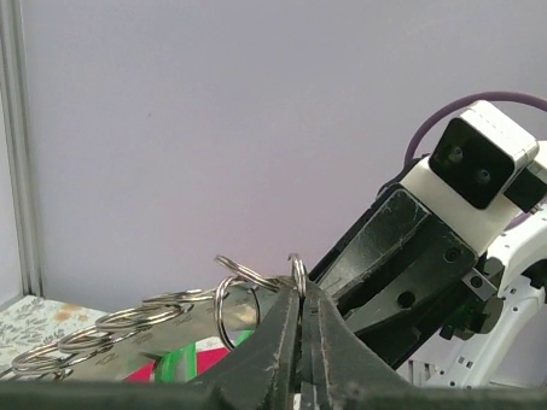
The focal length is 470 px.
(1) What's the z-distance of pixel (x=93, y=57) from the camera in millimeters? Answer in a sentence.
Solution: Pixel (x=93, y=57) sits about 837 millimeters away.
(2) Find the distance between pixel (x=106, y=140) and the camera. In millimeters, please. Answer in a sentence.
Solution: Pixel (x=106, y=140) sits about 875 millimeters away.
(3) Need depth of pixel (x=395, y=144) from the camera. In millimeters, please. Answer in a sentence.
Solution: Pixel (x=395, y=144) sits about 742 millimeters away.
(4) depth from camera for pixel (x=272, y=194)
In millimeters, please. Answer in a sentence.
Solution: I'd estimate 820 millimeters.
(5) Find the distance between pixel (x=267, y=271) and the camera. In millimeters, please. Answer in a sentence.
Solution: The depth is 862 millimeters.
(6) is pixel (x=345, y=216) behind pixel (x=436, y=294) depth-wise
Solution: yes
